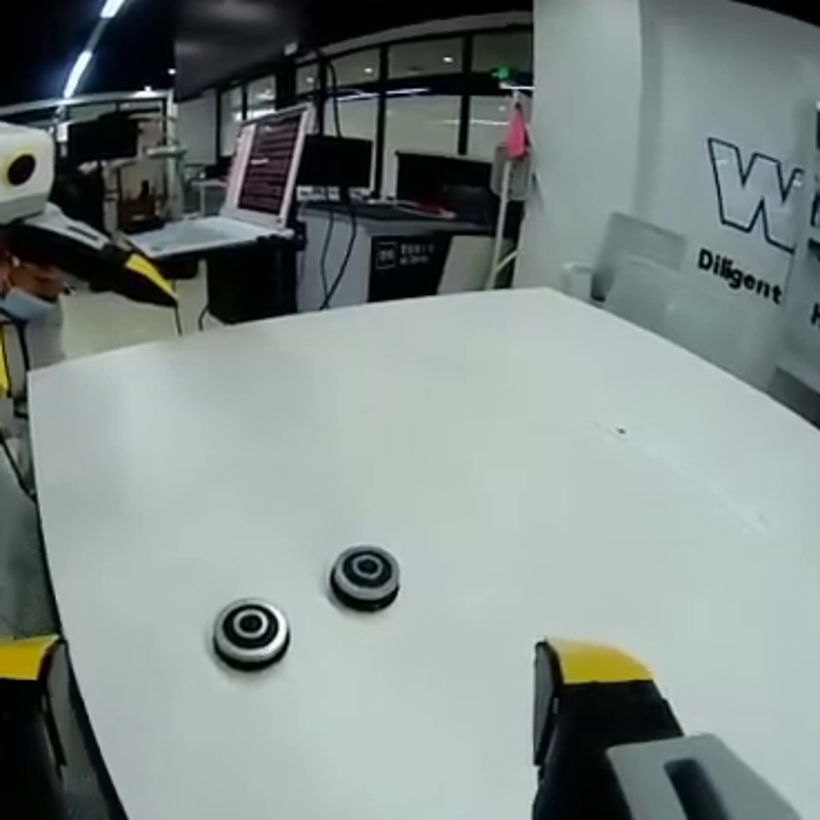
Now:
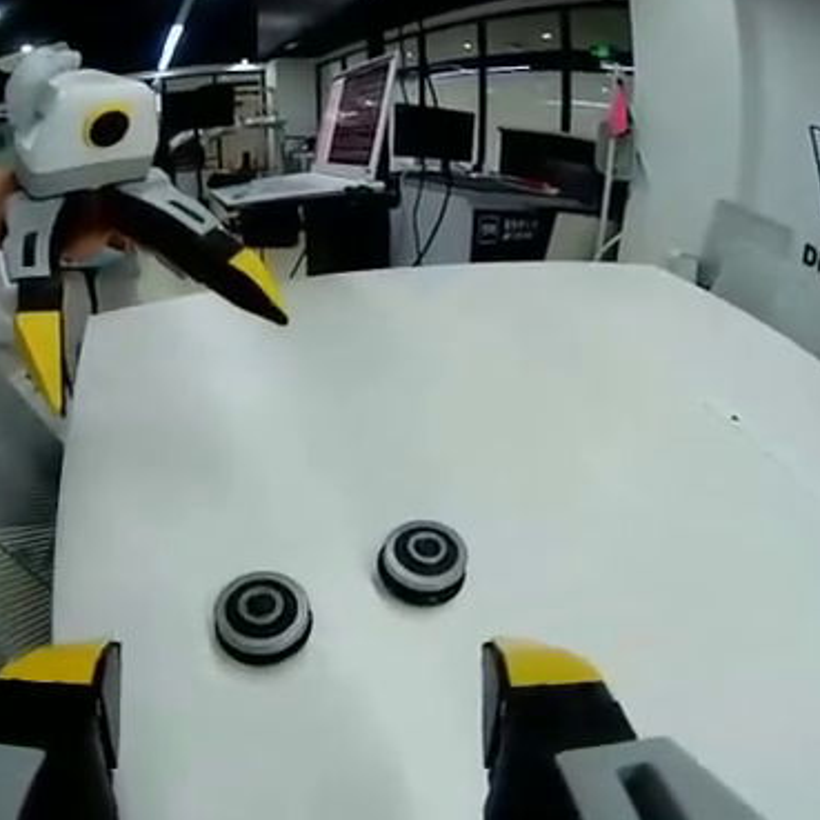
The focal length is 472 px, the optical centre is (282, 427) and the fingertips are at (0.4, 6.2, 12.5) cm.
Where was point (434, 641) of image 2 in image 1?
[382, 642]
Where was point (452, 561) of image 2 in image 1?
[387, 575]
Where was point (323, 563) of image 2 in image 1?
[283, 583]
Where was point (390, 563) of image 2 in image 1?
[340, 580]
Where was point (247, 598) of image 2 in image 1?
[240, 619]
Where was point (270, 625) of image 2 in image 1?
[259, 638]
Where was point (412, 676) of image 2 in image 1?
[369, 675]
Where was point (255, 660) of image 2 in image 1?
[249, 667]
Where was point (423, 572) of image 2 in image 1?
[367, 585]
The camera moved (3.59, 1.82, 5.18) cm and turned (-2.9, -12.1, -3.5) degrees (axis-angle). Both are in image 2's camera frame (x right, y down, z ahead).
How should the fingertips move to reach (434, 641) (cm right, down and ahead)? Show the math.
Match in image 1: (382, 642)
Lens distortion: too large to triangulate
Depth by eye ~ 19.2 cm
Right of the camera ~ 6.9 cm
Down from the camera ~ 9.7 cm
Offset = (right, down, depth) - fingertips = (6.9, 9.7, 19.2) - (0.4, 6.2, 12.5) = (6.5, 3.5, 6.7) cm
Between the fingers? no
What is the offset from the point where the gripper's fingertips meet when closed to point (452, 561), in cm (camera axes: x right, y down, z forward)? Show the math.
Match in image 1: (387, 575)
Lens distortion: too large to triangulate
Depth by eye ~ 21.0 cm
Right of the camera ~ 8.1 cm
Down from the camera ~ 6.4 cm
Offset = (right, down, depth) - fingertips = (8.1, 6.4, 21.0) - (0.4, 6.2, 12.5) = (7.7, 0.2, 8.5) cm
Between the fingers? no
